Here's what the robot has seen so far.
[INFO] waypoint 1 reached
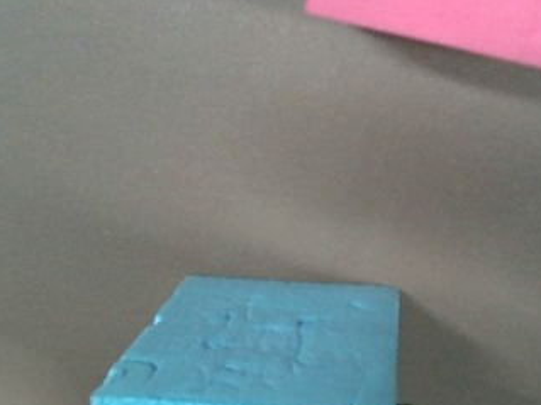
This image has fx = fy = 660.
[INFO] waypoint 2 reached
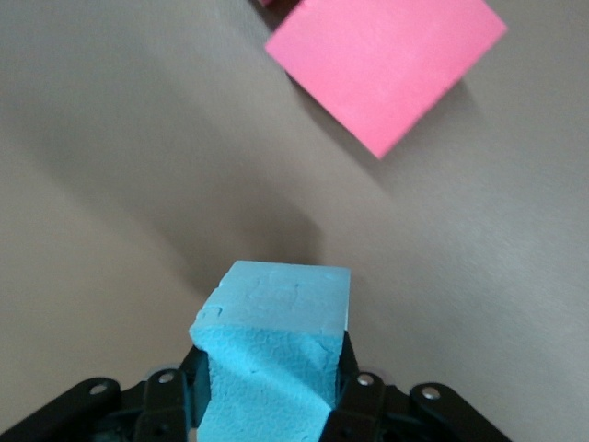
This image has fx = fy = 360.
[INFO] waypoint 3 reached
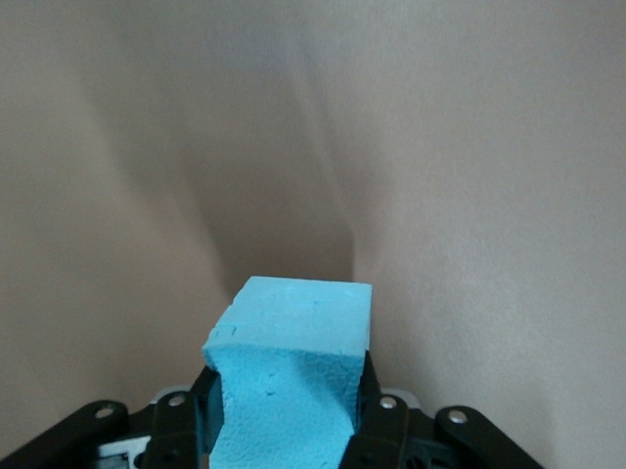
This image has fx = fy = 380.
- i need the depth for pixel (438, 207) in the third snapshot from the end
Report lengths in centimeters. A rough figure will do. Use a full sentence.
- The distance from the camera to pixel (438, 207) in the third snapshot from the end is 17 cm.
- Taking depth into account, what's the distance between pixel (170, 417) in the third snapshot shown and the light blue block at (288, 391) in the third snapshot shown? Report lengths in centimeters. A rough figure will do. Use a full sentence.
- The segment joining pixel (170, 417) in the third snapshot shown and the light blue block at (288, 391) in the third snapshot shown has a length of 4 cm.
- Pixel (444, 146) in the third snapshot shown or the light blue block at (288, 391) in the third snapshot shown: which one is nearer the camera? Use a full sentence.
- Between pixel (444, 146) in the third snapshot shown and the light blue block at (288, 391) in the third snapshot shown, the one closer to the camera is the light blue block at (288, 391) in the third snapshot shown.
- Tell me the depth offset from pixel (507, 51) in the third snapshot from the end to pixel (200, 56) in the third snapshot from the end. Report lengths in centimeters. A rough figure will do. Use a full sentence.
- From the camera, pixel (200, 56) in the third snapshot from the end is more distant than pixel (507, 51) in the third snapshot from the end by 7 cm.
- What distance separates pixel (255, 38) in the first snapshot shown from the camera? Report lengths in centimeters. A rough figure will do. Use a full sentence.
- The camera sees pixel (255, 38) in the first snapshot shown at a depth of 17 cm.
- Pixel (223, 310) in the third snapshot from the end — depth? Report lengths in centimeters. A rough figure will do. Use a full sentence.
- Along the camera's viewing axis, pixel (223, 310) in the third snapshot from the end is 16 cm out.
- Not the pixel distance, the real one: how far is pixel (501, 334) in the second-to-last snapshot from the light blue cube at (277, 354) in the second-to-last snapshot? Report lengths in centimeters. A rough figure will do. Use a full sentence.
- As the crow flies, pixel (501, 334) in the second-to-last snapshot to the light blue cube at (277, 354) in the second-to-last snapshot is 16 cm.
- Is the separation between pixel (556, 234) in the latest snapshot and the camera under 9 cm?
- No.
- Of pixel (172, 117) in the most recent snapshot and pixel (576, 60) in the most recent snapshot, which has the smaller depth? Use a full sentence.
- Weighing pixel (172, 117) in the most recent snapshot against pixel (576, 60) in the most recent snapshot for camera distance, the nearer is pixel (576, 60) in the most recent snapshot.
